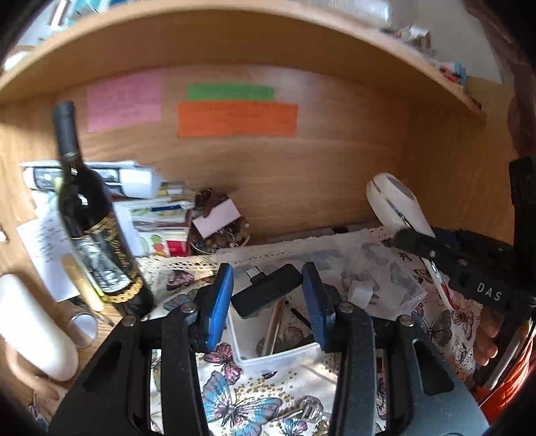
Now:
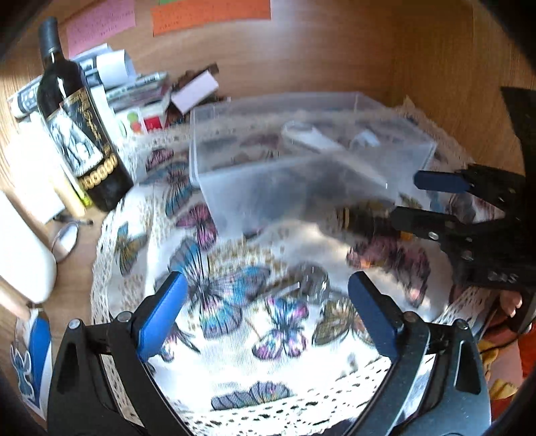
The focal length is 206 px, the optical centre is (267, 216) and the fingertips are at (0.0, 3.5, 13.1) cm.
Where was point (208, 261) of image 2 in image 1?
[235, 392]
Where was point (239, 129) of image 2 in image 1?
[254, 258]
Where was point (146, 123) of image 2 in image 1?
[169, 246]
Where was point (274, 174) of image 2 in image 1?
[294, 354]
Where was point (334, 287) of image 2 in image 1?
[326, 412]
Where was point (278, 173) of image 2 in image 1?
[298, 350]
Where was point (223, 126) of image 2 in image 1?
[241, 257]
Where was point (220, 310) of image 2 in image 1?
[246, 425]
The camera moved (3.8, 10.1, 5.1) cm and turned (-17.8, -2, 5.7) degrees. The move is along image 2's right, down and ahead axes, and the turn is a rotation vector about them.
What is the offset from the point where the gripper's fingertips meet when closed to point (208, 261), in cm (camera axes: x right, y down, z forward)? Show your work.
Match in image 1: (235, 392)
Lens distortion: noticeable, but triangulation still works here
Corrected for the turn = (235, 392) rotated by (17.8, 2, -5.7) degrees = (259, 303)
Shift in x = 259 - 208 = 51 px
Pixels from centre = 259 - 267 = -8 px
Depth = (focal length · move right - pixels from centre · move ahead) / shift = (206 · 3.8 - (-8) · 5.1) / 51 = (782.8 - (-40.8)) / 51 = 823.6 / 51 = 16.1 cm
Right of the camera ≈ -4.9 cm
Down from the camera ≈ 3.7 cm
Offset = (right, down, depth) - fingertips = (-4.9, 3.7, 16.1) - (0.0, 3.5, 13.1) = (-4.9, 0.2, 3.0) cm
Is that point where the fingertips would close? no
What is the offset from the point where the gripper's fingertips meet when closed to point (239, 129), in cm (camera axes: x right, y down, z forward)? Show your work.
Match in image 1: (254, 258)
Lens distortion: too large to triangulate
Depth ≈ 30.9 cm
Right of the camera ≈ -4.6 cm
Down from the camera ≈ -14.0 cm
Offset = (right, down, depth) - fingertips = (-4.6, -14.0, 30.9) - (0.0, 3.5, 13.1) = (-4.6, -17.5, 17.8) cm
Is that point where the fingertips would close? no
